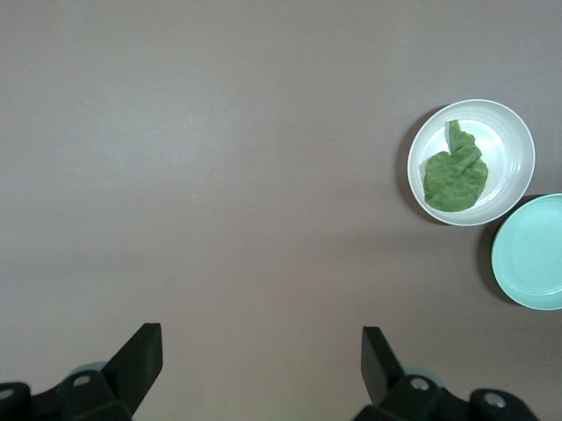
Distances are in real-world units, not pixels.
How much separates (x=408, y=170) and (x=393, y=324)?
10.85 inches

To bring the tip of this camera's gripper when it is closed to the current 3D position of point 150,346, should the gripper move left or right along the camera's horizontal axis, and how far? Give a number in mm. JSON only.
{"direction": "left", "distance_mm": 44}

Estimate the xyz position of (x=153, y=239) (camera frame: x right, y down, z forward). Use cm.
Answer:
(-22.7, 4.4, 59.0)

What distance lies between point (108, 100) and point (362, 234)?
47.5cm

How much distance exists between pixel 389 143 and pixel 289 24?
0.805 feet

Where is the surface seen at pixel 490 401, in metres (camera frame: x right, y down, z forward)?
(0.058, 0.053, 0.095)

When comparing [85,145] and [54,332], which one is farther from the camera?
[54,332]

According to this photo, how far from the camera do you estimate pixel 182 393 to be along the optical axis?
640mm

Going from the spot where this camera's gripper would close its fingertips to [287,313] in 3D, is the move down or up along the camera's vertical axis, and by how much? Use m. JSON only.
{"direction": "down", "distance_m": 0.115}

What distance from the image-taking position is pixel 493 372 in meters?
0.616

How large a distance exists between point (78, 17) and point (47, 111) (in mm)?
158

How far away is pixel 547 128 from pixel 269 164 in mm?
454

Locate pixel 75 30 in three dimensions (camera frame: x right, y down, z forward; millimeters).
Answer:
(-331, -292, 535)

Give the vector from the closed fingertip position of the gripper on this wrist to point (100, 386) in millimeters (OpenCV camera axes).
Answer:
(-45, -10, -63)

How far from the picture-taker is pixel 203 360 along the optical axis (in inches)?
24.70

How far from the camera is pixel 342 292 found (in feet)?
1.963

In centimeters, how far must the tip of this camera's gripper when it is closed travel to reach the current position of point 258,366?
51.2

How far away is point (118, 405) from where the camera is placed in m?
0.086

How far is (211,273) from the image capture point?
1.962ft

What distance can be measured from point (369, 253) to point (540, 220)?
28.6cm

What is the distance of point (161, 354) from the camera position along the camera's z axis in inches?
5.93

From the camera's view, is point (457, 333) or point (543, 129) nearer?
point (543, 129)

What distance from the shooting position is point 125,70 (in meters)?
0.543

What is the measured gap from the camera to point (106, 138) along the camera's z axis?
562 mm

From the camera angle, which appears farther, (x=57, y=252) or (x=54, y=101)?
(x=57, y=252)
